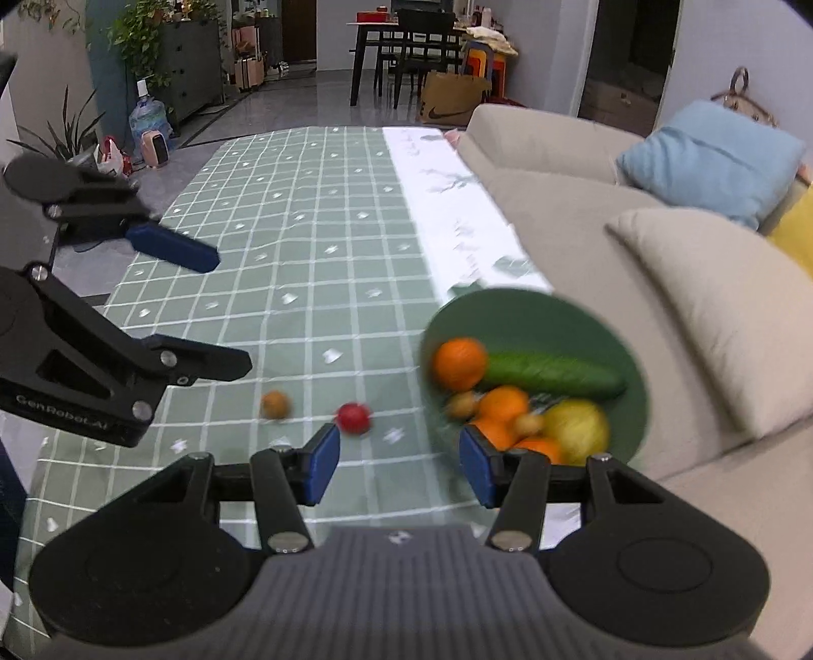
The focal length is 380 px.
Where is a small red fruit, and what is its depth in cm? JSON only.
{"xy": [352, 418], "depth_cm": 30.9}
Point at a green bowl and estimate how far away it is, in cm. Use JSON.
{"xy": [508, 300], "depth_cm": 34.3}
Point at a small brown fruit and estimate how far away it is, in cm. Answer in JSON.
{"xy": [275, 404], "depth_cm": 31.4}
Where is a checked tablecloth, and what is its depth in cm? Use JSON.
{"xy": [315, 228], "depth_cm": 54.0}
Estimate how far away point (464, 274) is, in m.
0.481
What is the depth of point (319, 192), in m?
0.622
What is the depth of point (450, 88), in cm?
208.2
